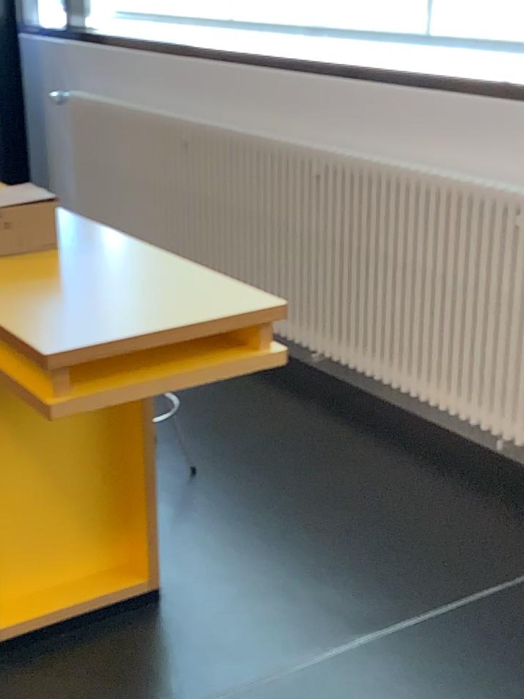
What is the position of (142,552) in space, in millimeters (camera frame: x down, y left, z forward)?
(510, 300, 2911)

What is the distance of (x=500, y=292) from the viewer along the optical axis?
3.41 m

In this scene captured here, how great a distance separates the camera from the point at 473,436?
3718mm

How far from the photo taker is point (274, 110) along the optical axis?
4.29m

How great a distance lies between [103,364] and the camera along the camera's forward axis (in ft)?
6.73

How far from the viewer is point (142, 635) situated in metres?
2.72

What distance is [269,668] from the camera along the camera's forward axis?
8.54 ft

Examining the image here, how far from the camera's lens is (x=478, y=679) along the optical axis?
258 cm

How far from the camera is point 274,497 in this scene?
3.39 metres

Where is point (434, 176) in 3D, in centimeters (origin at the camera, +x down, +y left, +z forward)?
(-52, -52, 360)

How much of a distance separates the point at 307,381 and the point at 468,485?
0.93 metres

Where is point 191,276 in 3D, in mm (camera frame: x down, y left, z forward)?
(-146, 140, 2324)

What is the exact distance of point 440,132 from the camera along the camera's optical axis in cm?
362
